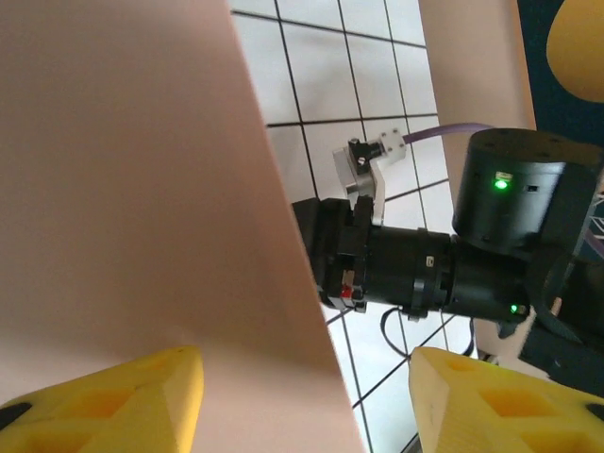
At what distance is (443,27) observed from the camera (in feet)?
1.94

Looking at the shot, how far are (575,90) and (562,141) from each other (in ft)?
1.30

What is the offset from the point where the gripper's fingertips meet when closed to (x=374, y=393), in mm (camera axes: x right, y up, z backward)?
(82, -152, -327)

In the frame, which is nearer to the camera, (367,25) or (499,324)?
(499,324)

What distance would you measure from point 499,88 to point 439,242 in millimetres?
433

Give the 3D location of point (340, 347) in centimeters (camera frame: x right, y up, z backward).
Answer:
(4.2, -12.4, -38.7)

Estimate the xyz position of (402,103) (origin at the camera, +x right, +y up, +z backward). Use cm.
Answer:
(13.7, 16.8, -49.8)

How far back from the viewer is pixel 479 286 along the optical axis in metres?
0.23

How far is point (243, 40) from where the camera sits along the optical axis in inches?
12.84

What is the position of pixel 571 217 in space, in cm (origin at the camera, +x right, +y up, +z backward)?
(14.2, 0.6, -19.3)

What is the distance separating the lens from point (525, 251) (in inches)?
8.32

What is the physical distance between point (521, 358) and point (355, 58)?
357mm

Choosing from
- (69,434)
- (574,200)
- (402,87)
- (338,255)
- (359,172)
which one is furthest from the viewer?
(402,87)

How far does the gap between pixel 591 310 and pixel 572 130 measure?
425mm

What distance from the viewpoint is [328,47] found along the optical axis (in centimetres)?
40.4

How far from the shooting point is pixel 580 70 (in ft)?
1.61

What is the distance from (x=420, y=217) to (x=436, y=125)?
0.506 feet

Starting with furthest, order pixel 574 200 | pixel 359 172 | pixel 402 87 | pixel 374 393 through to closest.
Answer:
1. pixel 402 87
2. pixel 374 393
3. pixel 359 172
4. pixel 574 200

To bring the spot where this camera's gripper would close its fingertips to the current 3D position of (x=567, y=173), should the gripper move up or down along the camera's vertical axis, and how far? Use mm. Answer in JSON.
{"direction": "up", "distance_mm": 62}

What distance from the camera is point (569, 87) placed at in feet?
1.65

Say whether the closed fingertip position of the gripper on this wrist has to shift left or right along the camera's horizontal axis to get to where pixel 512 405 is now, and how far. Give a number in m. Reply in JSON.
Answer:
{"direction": "right", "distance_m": 0.040}

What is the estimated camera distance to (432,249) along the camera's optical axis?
0.25 m

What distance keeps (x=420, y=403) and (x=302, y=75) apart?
348 mm

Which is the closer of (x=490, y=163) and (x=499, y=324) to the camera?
(x=490, y=163)

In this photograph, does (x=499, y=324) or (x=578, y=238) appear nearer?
(x=578, y=238)

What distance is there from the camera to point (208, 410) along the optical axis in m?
0.11

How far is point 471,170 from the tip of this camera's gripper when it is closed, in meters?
0.17
